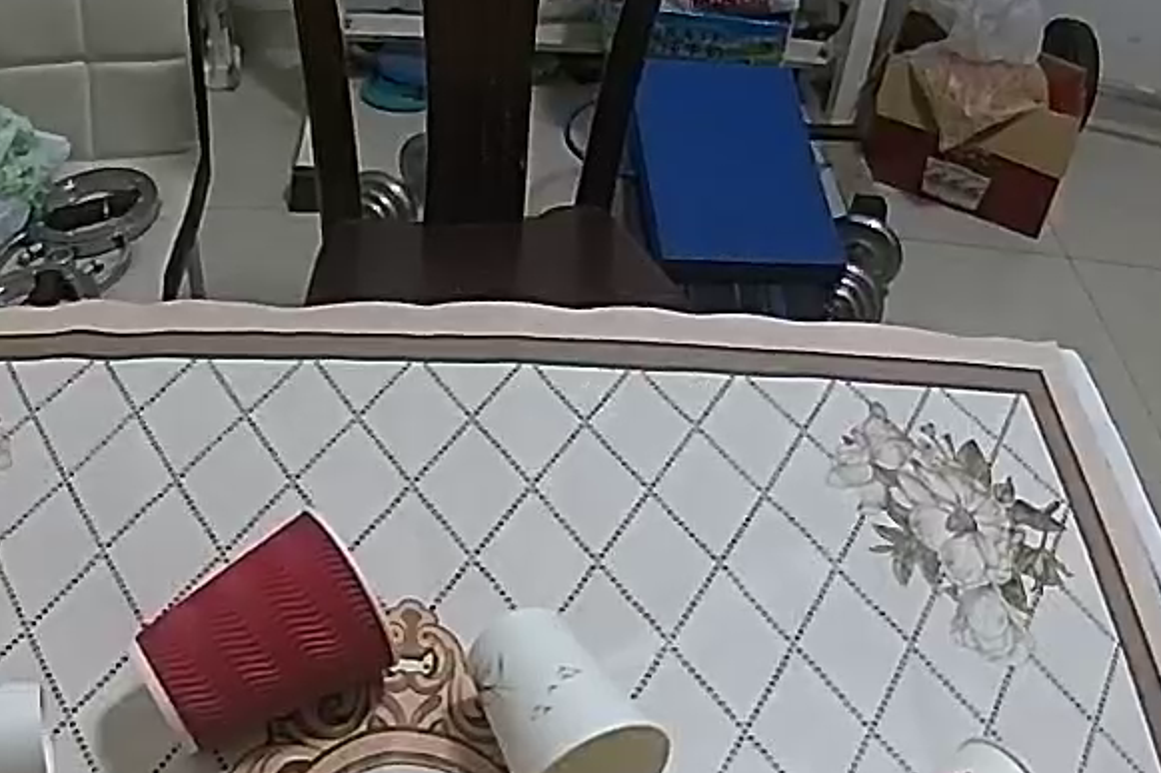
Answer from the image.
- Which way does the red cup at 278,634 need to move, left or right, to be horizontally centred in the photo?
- Right
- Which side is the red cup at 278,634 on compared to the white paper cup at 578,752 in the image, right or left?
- Left
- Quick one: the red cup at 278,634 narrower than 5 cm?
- No
